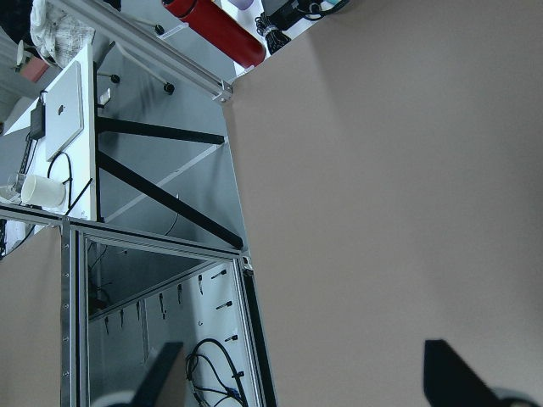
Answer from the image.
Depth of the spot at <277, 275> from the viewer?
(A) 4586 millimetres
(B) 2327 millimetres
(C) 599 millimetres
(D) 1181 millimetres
C
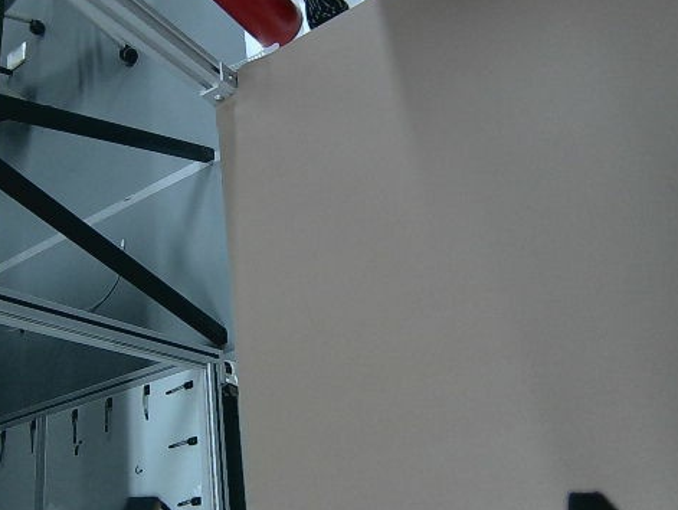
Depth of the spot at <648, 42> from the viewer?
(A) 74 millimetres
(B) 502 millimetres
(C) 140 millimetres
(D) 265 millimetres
B
